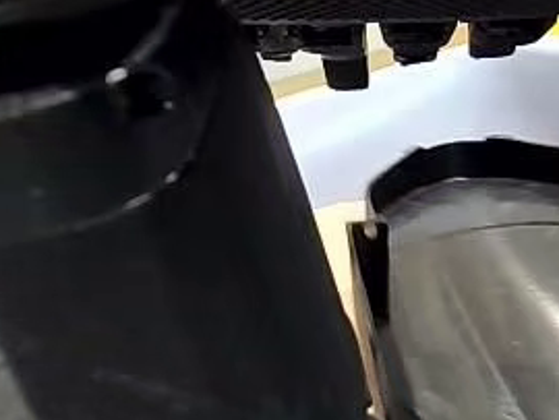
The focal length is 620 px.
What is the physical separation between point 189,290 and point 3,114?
0.02 metres

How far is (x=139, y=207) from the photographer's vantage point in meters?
0.06

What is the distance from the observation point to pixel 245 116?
6.1 cm

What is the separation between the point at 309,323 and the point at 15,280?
0.093 ft

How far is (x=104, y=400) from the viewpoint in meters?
0.06

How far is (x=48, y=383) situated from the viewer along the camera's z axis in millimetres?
64

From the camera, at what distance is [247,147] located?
61 mm

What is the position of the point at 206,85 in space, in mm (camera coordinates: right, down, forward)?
(-7, -11, 58)

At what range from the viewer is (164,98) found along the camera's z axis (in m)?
0.06

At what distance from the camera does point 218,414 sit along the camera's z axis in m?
0.06

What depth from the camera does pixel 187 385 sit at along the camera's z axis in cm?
6.2

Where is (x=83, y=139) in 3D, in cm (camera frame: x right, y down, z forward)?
(-1.6, -0.6, 5.4)

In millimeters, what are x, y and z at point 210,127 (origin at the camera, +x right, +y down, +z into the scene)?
(-6, -8, 58)

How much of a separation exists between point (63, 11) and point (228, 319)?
0.03 m

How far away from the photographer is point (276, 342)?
64mm
